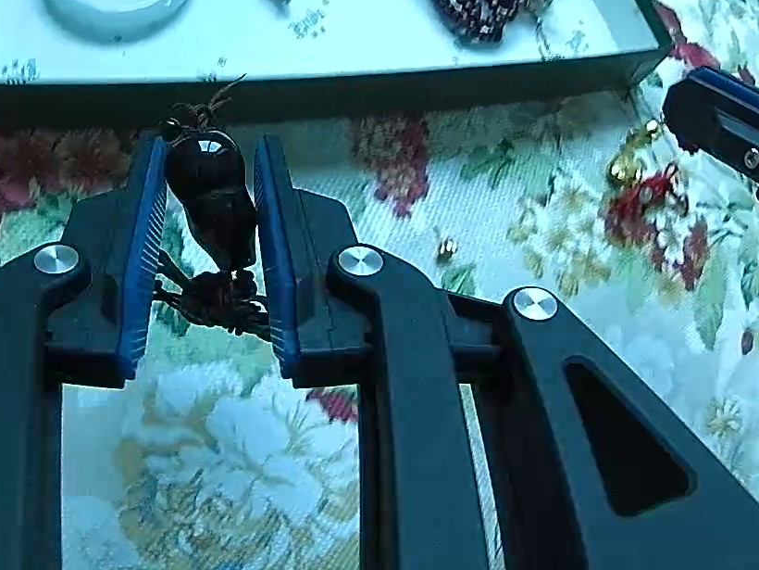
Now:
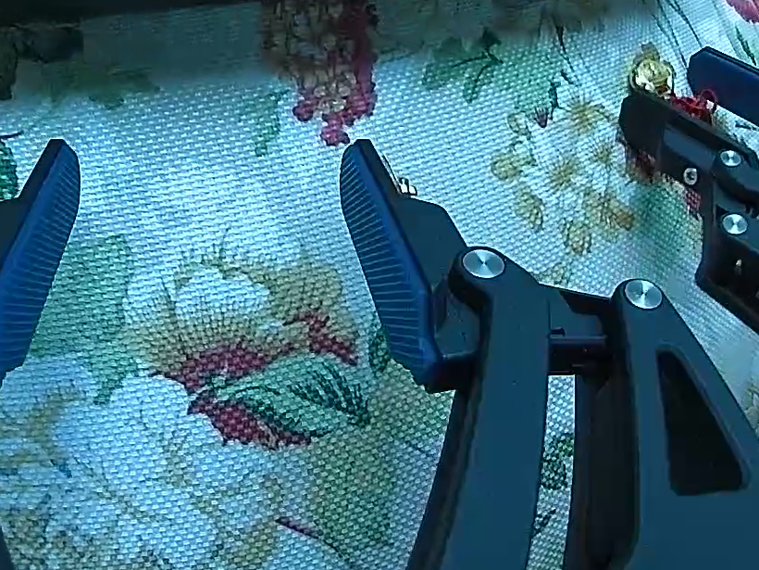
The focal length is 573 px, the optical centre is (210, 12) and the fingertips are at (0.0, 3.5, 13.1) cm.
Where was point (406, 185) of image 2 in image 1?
[449, 245]
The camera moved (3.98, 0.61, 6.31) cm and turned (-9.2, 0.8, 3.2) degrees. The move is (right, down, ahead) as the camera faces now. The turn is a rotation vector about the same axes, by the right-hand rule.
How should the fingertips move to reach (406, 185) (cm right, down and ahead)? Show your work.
Match in image 1: (449, 245)
Lens distortion: too large to triangulate
Depth by eye ~ 13.8 cm
Right of the camera ~ 5.1 cm
Down from the camera ~ 4.5 cm
From the fingertips = (right, down, depth) - fingertips = (5.1, 4.5, 13.8) - (0.0, 3.5, 13.1) = (5.1, 1.0, 0.7) cm
If I closed now, would that point be between the fingertips? no
